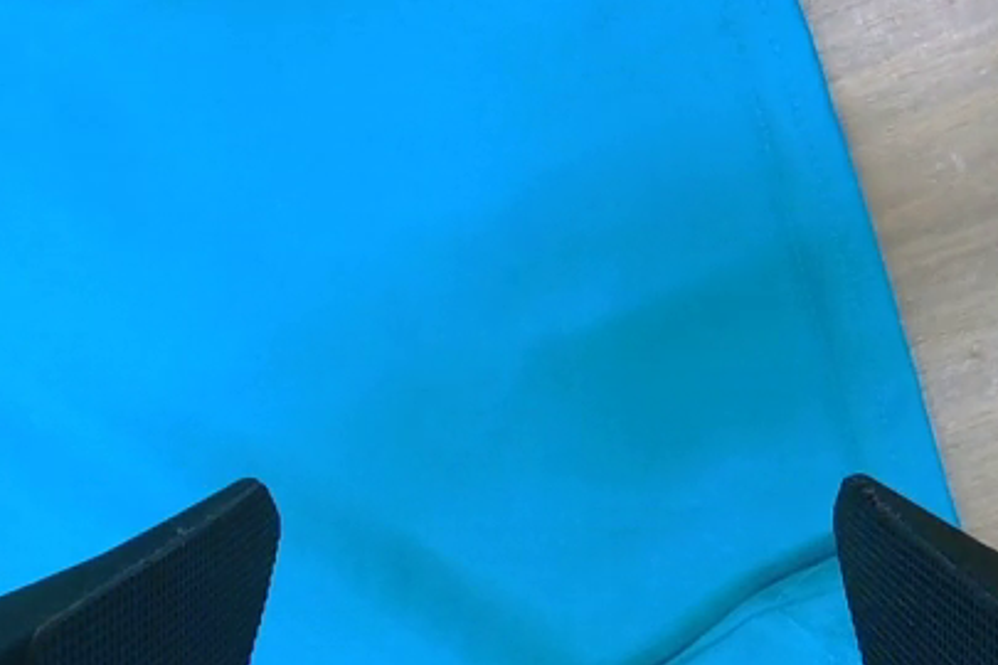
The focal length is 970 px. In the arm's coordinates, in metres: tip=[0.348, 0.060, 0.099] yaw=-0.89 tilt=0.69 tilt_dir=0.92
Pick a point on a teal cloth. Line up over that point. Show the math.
Teal cloth: at (370, 158)
Going straight down, the gripper lands at: (630, 387)
Gap right in the picture ≈ -0.061 m
Gap up in the picture ≈ 0.053 m
Picture right, in the arm's axes = (cos(yaw), sin(yaw)) = (cos(-0.89), sin(-0.89)) = (0.629, -0.777)
Picture up, in the arm's axes = (-sin(yaw), cos(yaw)) = (0.777, 0.629)
Move = gap right × picture right + gap up × picture up = -0.061 × (0.629, -0.777) + 0.053 × (0.777, 0.629) = (0.003, 0.081) m
Goal = tip + move = (0.348, 0.060) + (0.003, 0.081) = (0.351, 0.141) m
Distance to move = √(0.003² + 0.081²) = 0.081 m
Lined up to begin with (within 0.02 m)? 0.081 ≥ 0.02, so no
